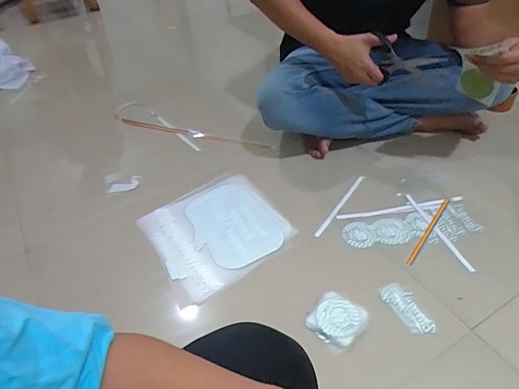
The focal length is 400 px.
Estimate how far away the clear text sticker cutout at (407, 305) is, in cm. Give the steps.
Edges: (386, 285), (431, 333)
Real size ≈ 11.2 cm
Size in the image = √((431 - 386)² + (333 - 285)²) = 66 px
Depth = focal length × real size / size in the image = 400 × 11.2 / 66 = 67.9 cm
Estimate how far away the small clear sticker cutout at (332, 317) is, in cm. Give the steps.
Edges: (319, 299), (359, 334)
Real size ≈ 9.0 cm
Size in the image = √((359 - 319)² + (334 - 299)²) = 53 px
Depth = focal length × real size / size in the image = 400 × 9.0 / 53 = 67.9 cm
